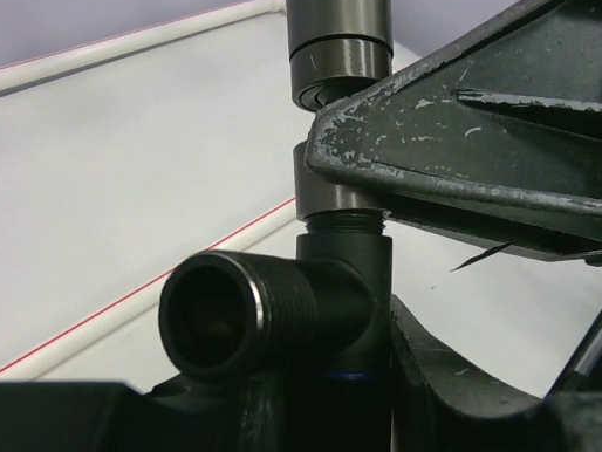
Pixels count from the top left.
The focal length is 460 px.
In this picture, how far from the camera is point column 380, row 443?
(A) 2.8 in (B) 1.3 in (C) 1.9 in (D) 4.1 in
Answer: D
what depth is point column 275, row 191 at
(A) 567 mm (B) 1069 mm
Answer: A
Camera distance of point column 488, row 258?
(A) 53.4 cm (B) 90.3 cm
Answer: A
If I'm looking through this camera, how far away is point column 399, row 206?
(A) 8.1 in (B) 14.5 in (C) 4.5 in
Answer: C
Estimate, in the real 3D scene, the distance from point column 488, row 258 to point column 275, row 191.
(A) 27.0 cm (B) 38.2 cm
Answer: A
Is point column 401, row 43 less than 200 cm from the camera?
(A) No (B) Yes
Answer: B
